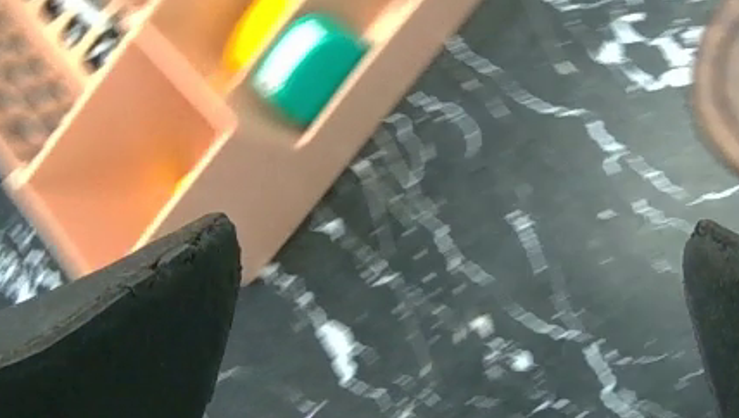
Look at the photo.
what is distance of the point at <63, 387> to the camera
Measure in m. 0.093 m.
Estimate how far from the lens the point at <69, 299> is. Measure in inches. 4.2 in.
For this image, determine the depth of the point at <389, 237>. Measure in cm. 33.5 cm.
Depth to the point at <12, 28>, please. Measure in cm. 42.4 cm.
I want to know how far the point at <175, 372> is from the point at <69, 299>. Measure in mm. 25 mm.
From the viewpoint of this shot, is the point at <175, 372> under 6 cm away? No.
